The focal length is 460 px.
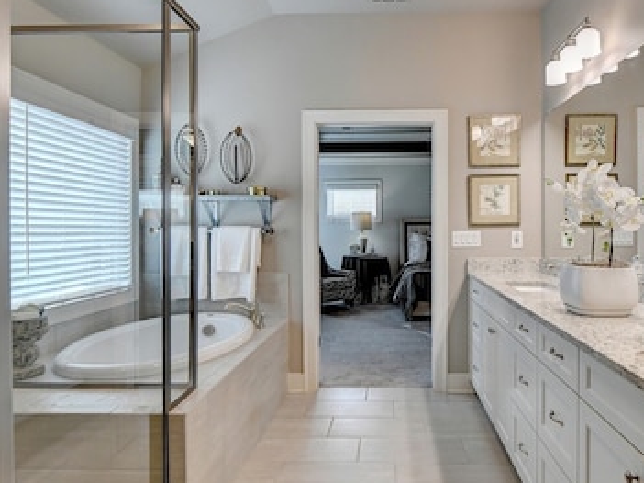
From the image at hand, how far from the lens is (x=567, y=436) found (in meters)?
1.53

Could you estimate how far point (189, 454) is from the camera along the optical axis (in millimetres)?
1850

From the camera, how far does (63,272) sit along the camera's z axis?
2014 millimetres

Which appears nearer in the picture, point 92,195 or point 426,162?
point 92,195

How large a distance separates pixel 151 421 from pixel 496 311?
1.81m

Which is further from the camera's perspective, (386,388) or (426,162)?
(426,162)

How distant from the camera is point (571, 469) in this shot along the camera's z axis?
1.49 meters

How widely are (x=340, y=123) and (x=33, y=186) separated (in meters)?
2.18

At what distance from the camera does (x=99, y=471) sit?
1831 millimetres

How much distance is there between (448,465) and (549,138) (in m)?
2.19

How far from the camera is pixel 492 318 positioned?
8.72ft

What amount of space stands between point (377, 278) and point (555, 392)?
226 inches

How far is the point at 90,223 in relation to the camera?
7.26 feet

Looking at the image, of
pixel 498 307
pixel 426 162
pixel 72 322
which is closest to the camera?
pixel 72 322

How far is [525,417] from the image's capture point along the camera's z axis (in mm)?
1988

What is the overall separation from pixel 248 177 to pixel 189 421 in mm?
2031

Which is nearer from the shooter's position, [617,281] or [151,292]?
[617,281]

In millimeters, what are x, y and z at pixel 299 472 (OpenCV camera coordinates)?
(-101, 1149, 2374)

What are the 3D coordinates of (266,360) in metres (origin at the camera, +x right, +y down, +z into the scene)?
(-0.33, 0.73, 2.93)

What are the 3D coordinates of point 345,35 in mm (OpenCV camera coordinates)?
(184, -1519, 3356)

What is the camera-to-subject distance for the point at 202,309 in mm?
3228

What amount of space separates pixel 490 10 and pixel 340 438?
3032 mm

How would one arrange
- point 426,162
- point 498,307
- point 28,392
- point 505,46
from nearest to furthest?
point 28,392 → point 498,307 → point 505,46 → point 426,162
